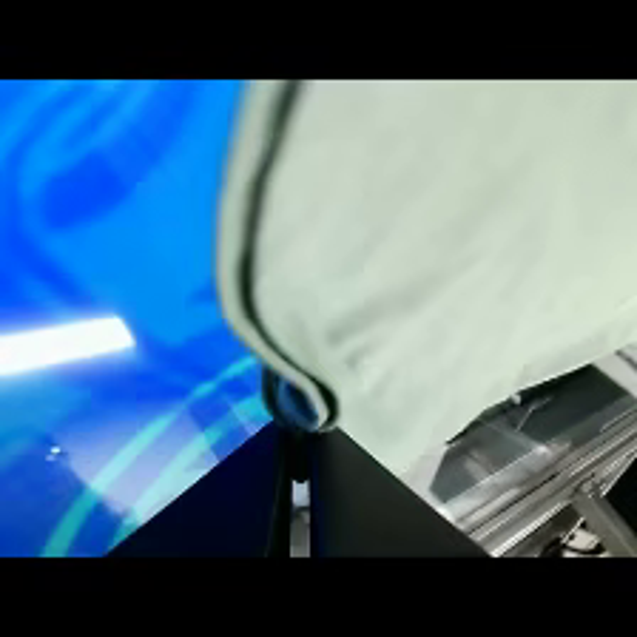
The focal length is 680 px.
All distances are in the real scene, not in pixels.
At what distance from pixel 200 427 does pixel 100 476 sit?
34mm

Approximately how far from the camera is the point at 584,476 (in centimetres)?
56.7

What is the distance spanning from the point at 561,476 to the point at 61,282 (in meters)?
0.505

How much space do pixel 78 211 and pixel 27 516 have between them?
0.326ft

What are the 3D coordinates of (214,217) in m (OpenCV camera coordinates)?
(-0.020, -0.027, 0.166)

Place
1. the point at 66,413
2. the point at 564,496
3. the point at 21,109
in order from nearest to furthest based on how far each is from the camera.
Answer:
the point at 21,109 < the point at 66,413 < the point at 564,496

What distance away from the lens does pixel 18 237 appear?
137mm

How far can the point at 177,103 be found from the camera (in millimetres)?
140

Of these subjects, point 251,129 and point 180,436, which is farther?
point 180,436

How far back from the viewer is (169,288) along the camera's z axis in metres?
0.173

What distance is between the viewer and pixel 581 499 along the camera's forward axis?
55.1 centimetres

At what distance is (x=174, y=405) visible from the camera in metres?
0.205

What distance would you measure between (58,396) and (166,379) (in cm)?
3.2

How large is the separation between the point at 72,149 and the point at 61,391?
6.7 cm

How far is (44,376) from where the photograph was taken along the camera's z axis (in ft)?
0.545

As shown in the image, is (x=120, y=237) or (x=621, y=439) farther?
(x=621, y=439)

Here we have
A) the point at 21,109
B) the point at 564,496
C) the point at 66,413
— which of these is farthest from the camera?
the point at 564,496

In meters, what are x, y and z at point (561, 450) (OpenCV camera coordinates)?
(0.199, 0.091, 0.514)

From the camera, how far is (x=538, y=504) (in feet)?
1.730

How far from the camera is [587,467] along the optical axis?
1.894ft

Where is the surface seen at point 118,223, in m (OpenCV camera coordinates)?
(-0.039, -0.023, 0.150)

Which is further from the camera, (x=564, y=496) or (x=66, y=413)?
(x=564, y=496)

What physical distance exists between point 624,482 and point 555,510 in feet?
0.574
